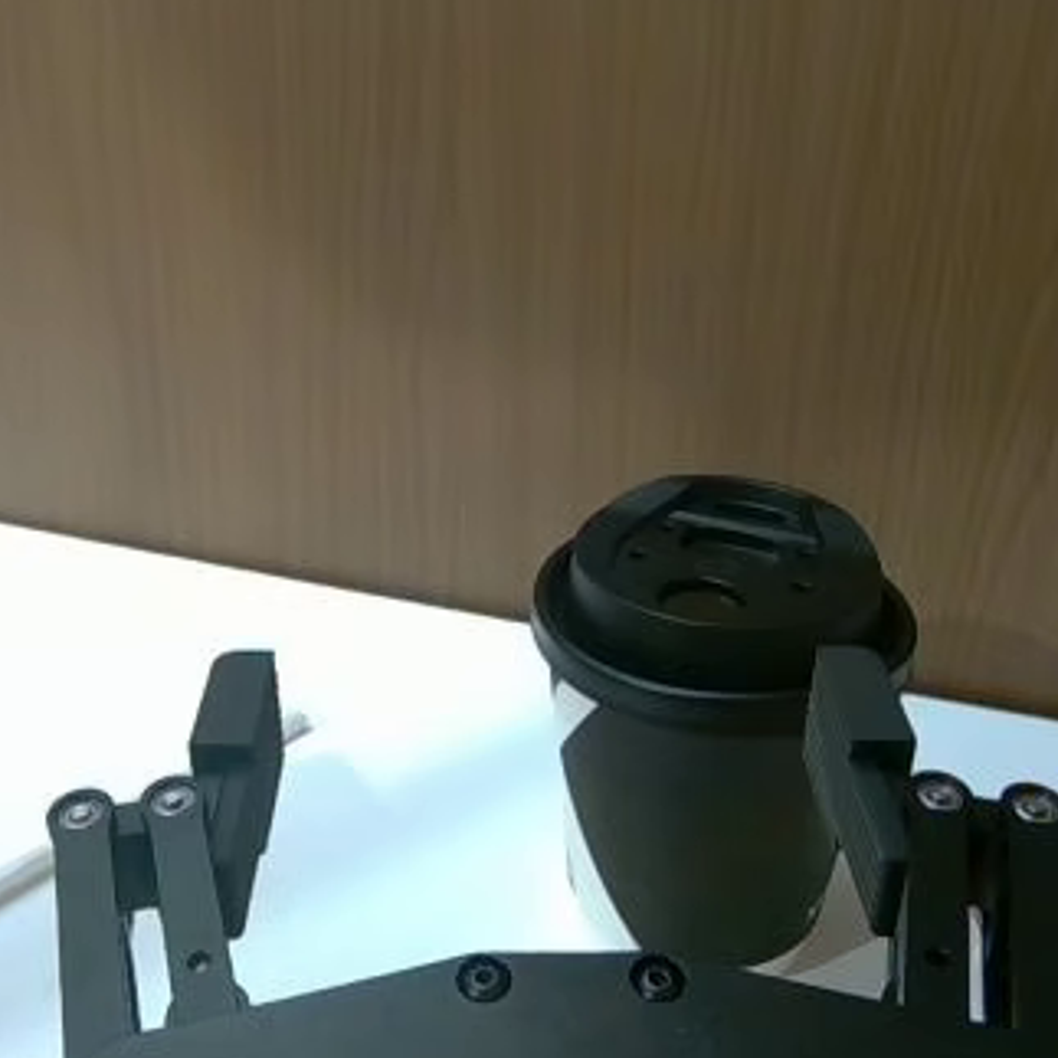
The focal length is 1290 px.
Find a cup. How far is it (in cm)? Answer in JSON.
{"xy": [702, 728], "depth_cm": 26.8}
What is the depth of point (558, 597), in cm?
30.6
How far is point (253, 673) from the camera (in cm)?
16.6
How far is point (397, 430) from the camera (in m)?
0.47
